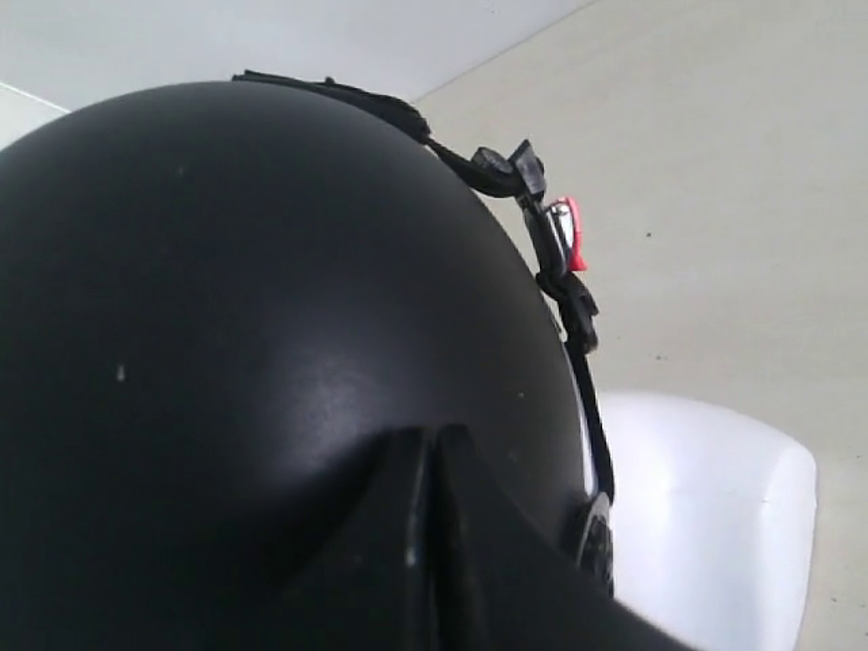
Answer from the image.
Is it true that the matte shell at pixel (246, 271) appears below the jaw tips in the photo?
no

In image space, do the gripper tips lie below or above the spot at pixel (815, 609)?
above

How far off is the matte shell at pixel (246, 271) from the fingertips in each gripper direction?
0.03 meters left, 0.04 meters up, 0.00 meters forward

